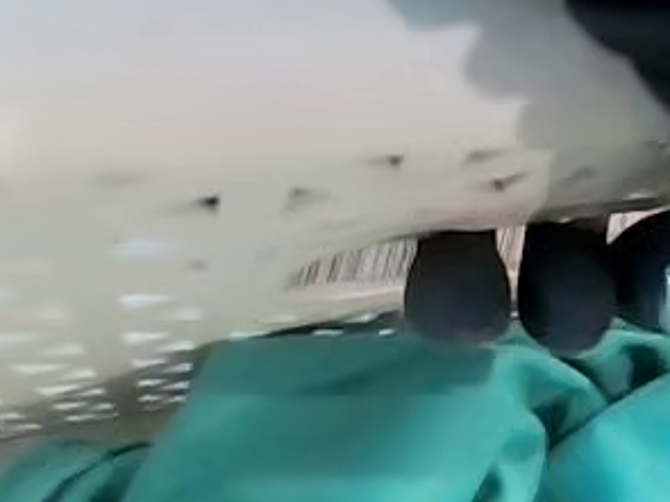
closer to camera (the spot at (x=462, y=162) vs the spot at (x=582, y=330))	The spot at (x=462, y=162)
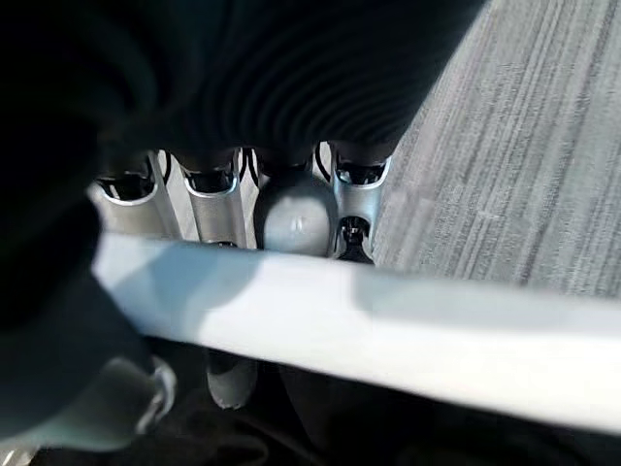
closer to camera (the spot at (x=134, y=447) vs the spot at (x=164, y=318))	The spot at (x=164, y=318)
